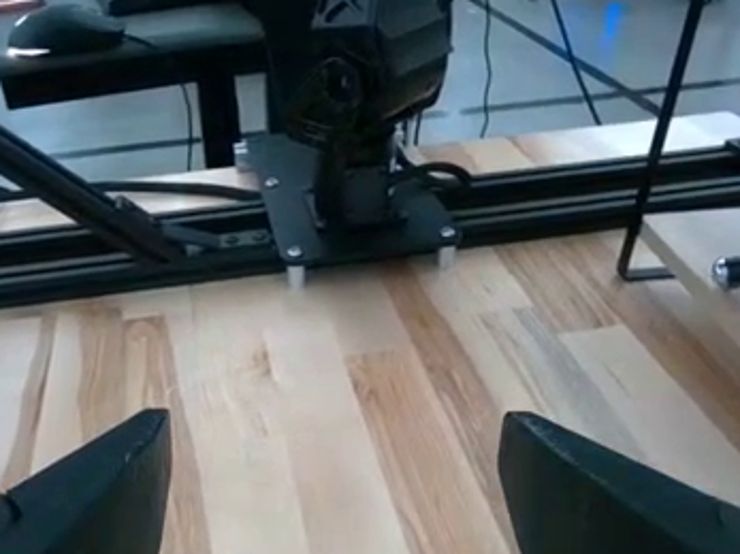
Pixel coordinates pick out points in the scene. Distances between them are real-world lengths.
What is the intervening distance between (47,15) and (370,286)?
0.520m

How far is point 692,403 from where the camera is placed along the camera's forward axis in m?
0.389

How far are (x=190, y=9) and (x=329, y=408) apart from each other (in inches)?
24.84

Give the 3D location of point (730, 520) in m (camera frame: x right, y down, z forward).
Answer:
(0.036, 0.025, 0.074)

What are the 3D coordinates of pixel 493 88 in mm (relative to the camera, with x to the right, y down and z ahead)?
(486, -762, 2967)

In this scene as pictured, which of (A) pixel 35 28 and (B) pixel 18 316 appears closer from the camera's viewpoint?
(B) pixel 18 316

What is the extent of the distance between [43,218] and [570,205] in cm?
40.7

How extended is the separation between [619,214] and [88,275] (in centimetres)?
38.1

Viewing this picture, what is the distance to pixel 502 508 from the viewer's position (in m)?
0.326

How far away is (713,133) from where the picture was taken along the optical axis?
0.650m

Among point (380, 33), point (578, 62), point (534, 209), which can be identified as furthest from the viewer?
point (578, 62)

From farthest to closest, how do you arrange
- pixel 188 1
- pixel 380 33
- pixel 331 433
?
pixel 188 1, pixel 380 33, pixel 331 433

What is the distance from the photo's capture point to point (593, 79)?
3141 mm

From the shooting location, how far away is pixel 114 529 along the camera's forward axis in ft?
0.245

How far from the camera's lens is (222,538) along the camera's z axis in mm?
303

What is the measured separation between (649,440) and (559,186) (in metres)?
0.248

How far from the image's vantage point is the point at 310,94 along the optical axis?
437 millimetres

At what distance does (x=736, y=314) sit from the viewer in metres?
0.381

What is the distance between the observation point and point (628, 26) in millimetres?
3832

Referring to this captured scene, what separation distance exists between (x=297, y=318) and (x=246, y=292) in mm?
47

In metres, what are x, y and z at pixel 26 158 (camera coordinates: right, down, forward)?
(-0.209, -0.073, 0.402)

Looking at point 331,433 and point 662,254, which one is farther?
point 662,254

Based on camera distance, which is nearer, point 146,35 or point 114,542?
point 114,542
